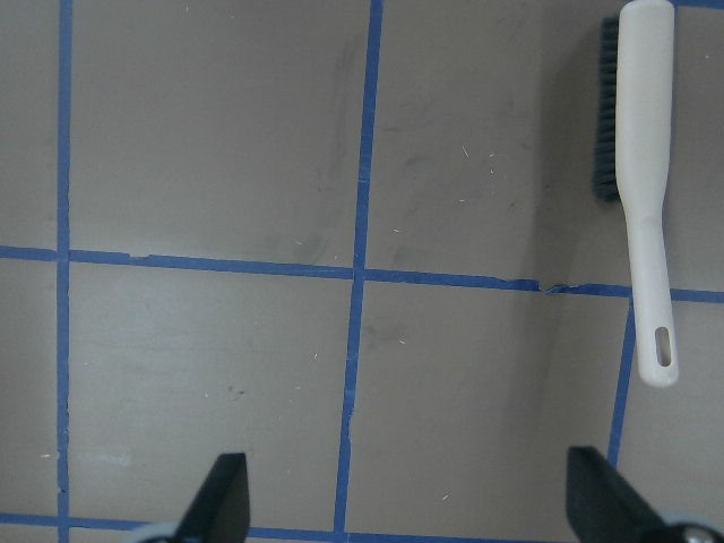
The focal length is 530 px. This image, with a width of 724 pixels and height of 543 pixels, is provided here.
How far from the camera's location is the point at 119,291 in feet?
1.436

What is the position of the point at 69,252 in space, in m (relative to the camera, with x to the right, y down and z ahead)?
(-0.243, -0.017, 0.433)

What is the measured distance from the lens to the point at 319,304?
44.3 centimetres

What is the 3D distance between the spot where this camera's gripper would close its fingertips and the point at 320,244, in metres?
0.292

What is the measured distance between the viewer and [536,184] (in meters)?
0.433

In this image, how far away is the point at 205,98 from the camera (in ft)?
1.372

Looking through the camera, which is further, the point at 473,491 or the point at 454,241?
the point at 473,491

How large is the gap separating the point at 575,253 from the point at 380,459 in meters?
0.244

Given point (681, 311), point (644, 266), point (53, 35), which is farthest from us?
point (681, 311)

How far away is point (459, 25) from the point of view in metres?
0.415

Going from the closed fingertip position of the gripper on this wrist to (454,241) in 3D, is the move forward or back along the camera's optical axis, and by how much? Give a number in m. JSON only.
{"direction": "forward", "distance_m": 0.278}

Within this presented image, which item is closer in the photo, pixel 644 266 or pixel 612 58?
pixel 644 266

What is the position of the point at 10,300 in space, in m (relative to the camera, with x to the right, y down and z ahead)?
(-0.295, 0.023, 0.437)

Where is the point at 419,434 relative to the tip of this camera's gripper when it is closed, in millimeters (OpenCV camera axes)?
(36, 84, 300)

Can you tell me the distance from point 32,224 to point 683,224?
541 millimetres

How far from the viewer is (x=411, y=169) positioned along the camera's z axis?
1.409ft

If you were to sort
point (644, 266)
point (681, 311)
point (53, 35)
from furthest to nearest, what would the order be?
1. point (681, 311)
2. point (53, 35)
3. point (644, 266)

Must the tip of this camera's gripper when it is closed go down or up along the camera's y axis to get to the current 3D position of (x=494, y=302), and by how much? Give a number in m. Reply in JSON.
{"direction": "up", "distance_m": 0.033}

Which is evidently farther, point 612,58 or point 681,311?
point 681,311

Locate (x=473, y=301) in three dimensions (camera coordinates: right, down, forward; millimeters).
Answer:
(93, 24, 445)

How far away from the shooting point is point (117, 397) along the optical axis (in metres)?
0.450

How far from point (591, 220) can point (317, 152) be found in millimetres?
234

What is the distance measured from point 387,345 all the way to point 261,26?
0.277m

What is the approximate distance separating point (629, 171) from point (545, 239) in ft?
0.276

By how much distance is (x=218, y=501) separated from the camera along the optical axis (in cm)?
12.0

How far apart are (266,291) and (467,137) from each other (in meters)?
0.209

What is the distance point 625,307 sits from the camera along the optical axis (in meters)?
0.449
